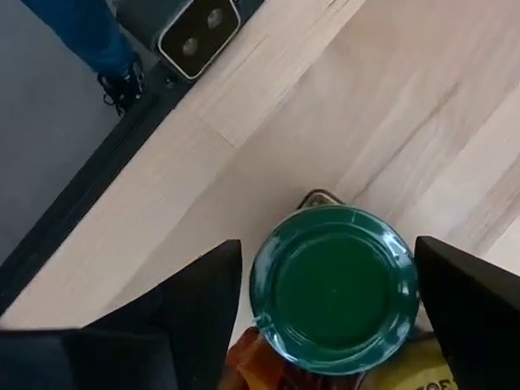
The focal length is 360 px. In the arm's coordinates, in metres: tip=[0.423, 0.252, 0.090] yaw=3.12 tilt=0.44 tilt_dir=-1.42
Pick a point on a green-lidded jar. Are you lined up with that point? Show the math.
Green-lidded jar: at (334, 290)
Going straight down, the gripper lands at: (326, 253)
Gap right in the image ≈ 0.001 m
Gap up in the image ≈ -0.007 m
Image right, in the arm's axes = (cos(yaw), sin(yaw)) = (cos(3.12), sin(3.12)) = (-1.000, 0.022)
Image up, in the arm's axes = (-sin(yaw), cos(yaw)) = (-0.022, -1.000)
Move = gap right · image right + gap up · image up = 0.001 · (-1.000, 0.022) + (-0.007) · (-0.022, -1.000) = (-0.001, 0.007) m
Goal = tip + move = (0.423, 0.252) + (-0.001, 0.007) = (0.422, 0.259) m
Length of the move = √((-0.001)² + 0.007²) = 0.007 m
Lined up (within 0.02 m)? 0.007 < 0.02, so yes
